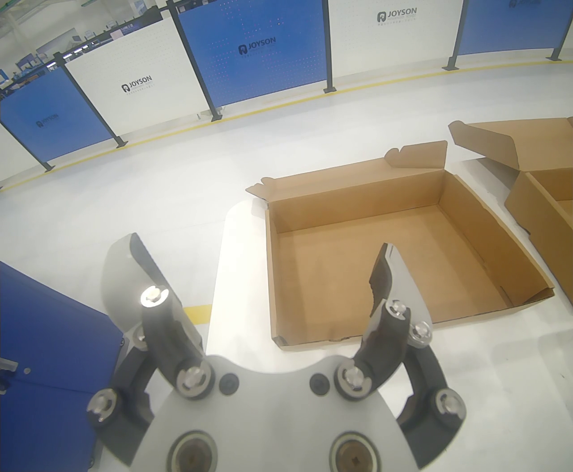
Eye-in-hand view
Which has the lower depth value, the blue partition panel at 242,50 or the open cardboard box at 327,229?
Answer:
the open cardboard box
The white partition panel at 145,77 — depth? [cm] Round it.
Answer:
253 centimeters
